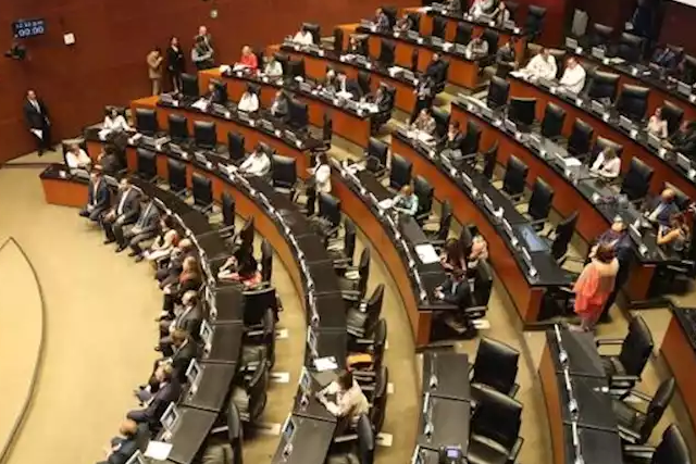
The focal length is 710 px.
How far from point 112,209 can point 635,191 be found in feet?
28.6

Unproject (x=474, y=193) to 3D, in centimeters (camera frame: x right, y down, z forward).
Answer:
(188, -58, 1070)

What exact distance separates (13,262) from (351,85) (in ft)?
24.2

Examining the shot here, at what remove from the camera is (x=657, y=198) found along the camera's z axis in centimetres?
1051

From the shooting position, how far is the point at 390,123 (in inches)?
568

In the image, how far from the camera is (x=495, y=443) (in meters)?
7.10

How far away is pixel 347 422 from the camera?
282 inches

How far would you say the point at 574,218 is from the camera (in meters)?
9.61

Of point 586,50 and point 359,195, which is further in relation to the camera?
point 586,50

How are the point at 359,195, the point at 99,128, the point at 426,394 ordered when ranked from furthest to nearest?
1. the point at 99,128
2. the point at 359,195
3. the point at 426,394

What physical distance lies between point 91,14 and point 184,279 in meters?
8.59

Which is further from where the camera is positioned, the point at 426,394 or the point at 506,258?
the point at 506,258

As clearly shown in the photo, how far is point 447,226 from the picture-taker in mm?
10240

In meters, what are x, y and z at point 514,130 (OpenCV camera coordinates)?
(2.84, -1.75, 12.26)

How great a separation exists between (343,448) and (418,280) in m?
2.62

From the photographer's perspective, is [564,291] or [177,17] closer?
[564,291]

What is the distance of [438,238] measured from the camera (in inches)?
404

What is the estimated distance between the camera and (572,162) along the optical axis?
11.4m

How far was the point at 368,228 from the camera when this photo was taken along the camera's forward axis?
11462 mm

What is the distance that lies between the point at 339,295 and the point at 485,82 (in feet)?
29.1

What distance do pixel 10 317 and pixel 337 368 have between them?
5.78m

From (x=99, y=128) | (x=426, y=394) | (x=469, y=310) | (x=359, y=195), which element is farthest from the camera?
(x=99, y=128)

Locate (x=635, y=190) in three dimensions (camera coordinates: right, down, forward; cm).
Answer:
(428, -63, 1080)
